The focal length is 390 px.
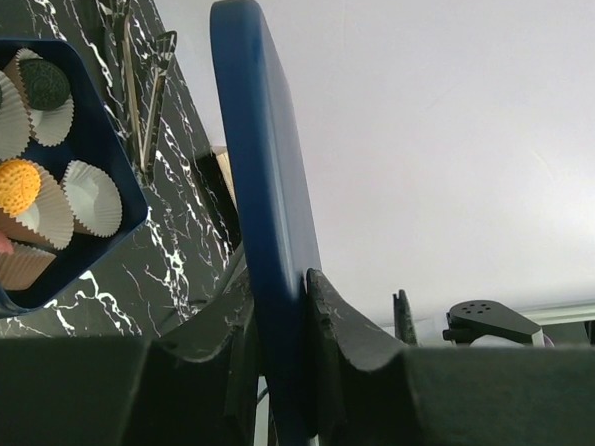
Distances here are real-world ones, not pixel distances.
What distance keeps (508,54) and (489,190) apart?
0.240m

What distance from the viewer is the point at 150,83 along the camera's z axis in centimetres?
56.5

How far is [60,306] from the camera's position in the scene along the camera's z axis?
355 millimetres

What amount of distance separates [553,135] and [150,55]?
687 mm

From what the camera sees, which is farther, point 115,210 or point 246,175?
point 115,210

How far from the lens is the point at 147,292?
0.475 metres

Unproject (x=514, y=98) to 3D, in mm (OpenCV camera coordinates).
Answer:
(370, -213, 664)

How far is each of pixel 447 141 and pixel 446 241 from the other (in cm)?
21.0

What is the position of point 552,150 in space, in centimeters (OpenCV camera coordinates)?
(45.6, -13.0, 69.6)

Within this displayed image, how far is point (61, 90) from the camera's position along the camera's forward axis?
35.9cm

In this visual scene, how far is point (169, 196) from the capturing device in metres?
0.559

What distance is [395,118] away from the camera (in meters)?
0.701

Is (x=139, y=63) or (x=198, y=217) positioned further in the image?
(x=198, y=217)

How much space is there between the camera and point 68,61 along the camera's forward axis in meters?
0.357

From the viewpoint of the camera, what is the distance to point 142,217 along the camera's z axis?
408 millimetres

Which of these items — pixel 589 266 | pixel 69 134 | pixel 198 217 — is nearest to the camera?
pixel 69 134

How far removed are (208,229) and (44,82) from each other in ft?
1.135

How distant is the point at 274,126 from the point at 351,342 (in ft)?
0.192

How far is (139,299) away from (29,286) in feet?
0.591

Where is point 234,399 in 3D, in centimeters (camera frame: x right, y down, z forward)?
(-1.1, 3.1, 6.7)

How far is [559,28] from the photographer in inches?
24.08

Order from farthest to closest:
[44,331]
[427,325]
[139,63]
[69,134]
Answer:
[139,63] > [427,325] > [69,134] > [44,331]

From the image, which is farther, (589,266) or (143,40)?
(589,266)
